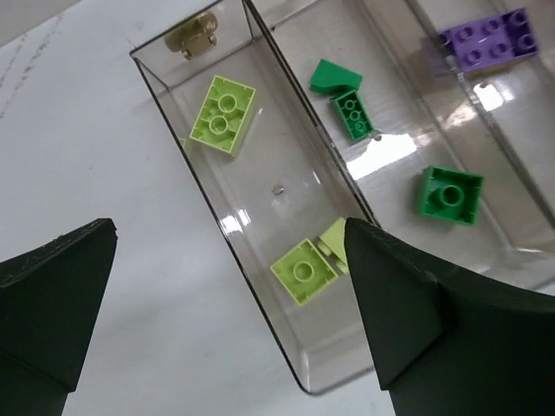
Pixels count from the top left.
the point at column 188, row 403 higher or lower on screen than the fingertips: Lower
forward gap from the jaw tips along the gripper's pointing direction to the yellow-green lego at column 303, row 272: 3.2 centimetres
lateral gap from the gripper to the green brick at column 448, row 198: Right 13.7 centimetres
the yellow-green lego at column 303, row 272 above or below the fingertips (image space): Below
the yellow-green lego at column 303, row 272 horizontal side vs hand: Right
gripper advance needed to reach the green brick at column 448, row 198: 6.4 centimetres
